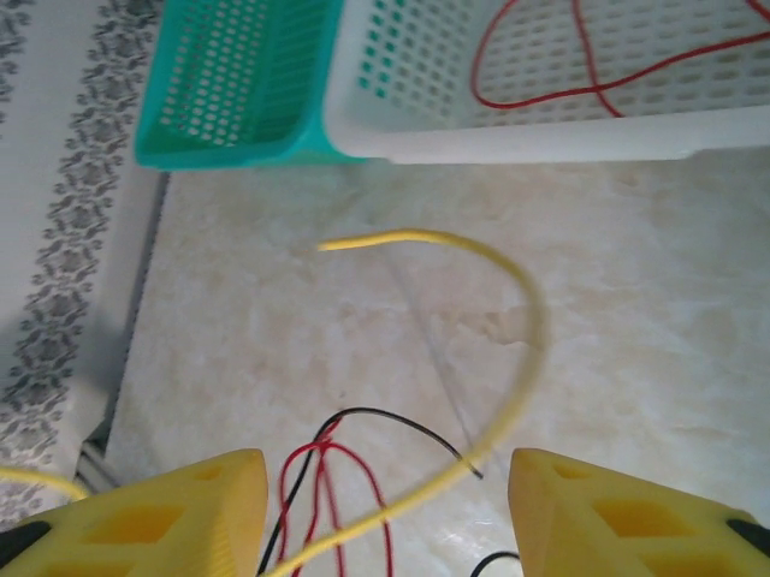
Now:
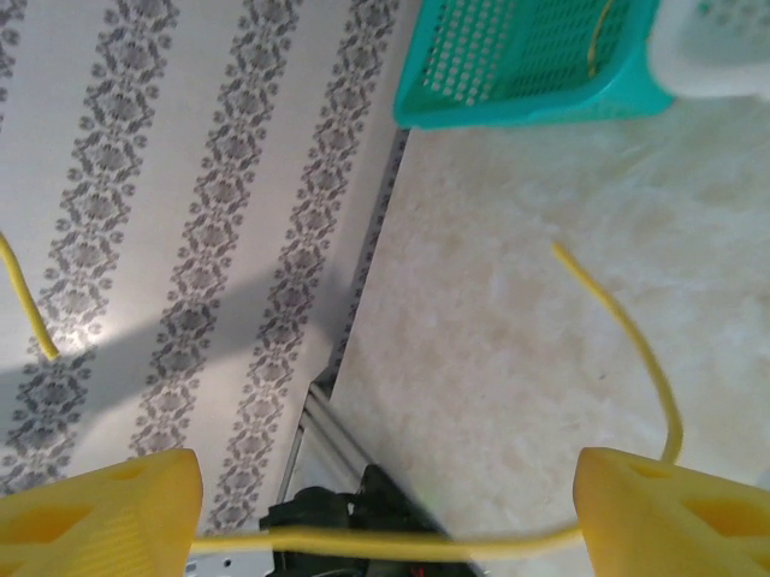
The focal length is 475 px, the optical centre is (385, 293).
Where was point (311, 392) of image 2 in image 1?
[83, 452]
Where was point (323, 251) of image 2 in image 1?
[84, 295]
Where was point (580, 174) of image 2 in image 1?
[315, 212]
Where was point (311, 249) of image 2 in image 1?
[68, 294]
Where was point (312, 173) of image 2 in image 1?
[61, 211]
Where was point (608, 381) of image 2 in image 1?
[346, 398]
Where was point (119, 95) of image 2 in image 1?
out of view
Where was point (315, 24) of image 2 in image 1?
[49, 49]
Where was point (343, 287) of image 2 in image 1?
[114, 332]
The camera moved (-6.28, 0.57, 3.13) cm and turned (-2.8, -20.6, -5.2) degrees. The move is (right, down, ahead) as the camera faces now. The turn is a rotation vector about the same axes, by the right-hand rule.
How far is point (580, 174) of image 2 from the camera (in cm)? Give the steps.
Match in image 1: (315, 212)
Lens distortion: small
With the camera's turn undone = (315, 212) rotated by (2.8, 20.6, 5.2) degrees = (497, 188)
Disparity in x = 497 - 580 = -83 px
Pixels from centre = 497 - 385 = 112 px
Depth = (focal length * move right - pixels from centre * move ahead) / disparity = (475 * (-6.28) - 112 * 3.13) / (-83) = (-2983 - 350.56) / (-83) = -3333.56 / (-83) = 40.2 cm
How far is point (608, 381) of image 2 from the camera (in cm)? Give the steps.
Match in image 1: (346, 398)
Lens distortion: small
With the camera's turn undone = (346, 398) rotated by (2.8, 20.6, 5.2) degrees = (511, 381)
Disparity in x = 511 - 608 = -97 px
Pixels from centre = 511 - 385 = 126 px
Depth = (focal length * move right - pixels from centre * move ahead) / disparity = (475 * (-6.28) - 126 * 3.13) / (-97) = (-2983 - 394.38) / (-97) = -3377.38 / (-97) = 34.8 cm
